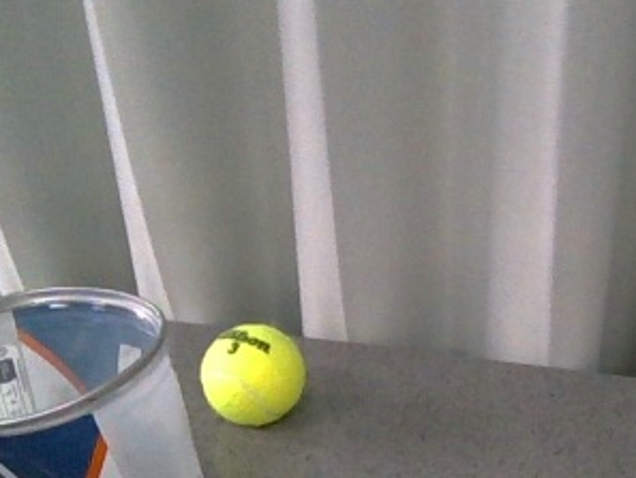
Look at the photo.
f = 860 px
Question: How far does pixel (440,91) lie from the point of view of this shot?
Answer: 60.7cm

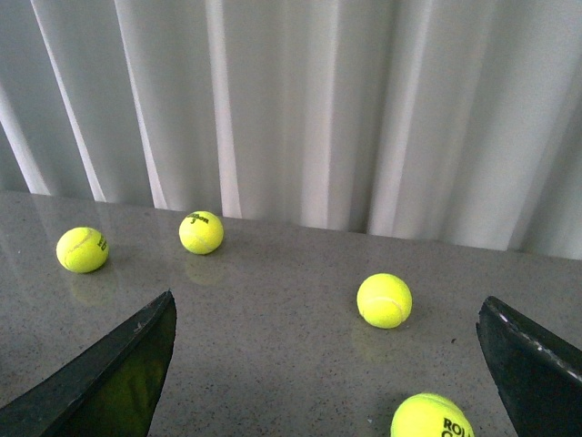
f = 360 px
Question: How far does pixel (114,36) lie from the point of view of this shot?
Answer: 57.0cm

